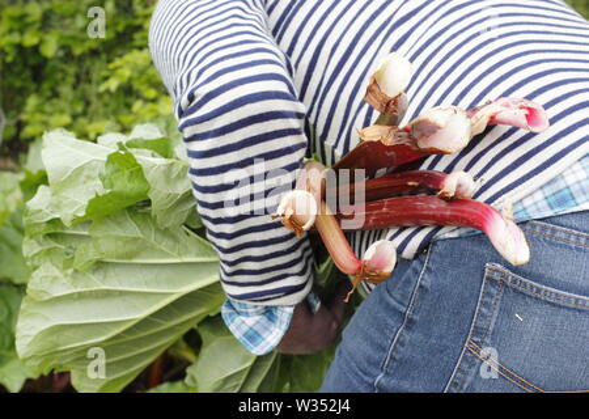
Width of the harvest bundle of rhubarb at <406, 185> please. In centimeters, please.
27.0cm
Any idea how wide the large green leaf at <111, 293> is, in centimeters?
28.9cm
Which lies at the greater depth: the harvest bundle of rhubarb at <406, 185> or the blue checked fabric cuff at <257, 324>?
the blue checked fabric cuff
